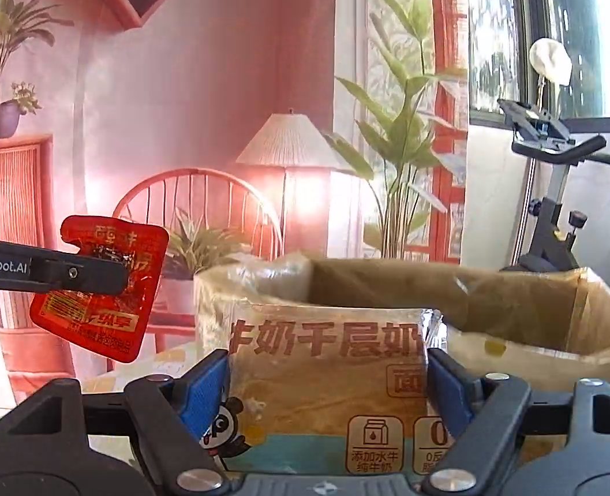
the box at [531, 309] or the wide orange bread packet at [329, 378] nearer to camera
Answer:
The wide orange bread packet, I think.
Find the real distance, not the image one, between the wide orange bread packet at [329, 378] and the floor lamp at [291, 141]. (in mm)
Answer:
~881 millimetres
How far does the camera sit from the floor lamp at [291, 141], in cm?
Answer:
95.8 centimetres.
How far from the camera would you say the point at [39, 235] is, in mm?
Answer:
853 millimetres.
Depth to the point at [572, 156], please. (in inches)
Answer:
Roughly 30.7 inches.
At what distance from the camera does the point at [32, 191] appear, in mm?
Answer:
Somewhere near 831 millimetres.
